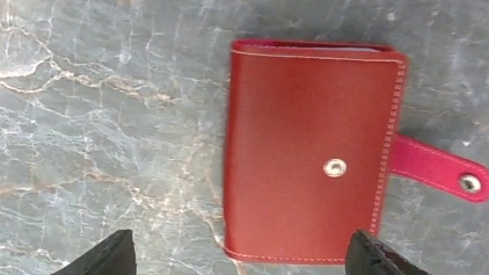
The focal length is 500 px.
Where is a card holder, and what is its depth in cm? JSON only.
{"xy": [303, 169], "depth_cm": 22.8}
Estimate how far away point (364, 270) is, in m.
0.127
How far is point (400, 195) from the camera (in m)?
0.265
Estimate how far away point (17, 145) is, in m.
0.232
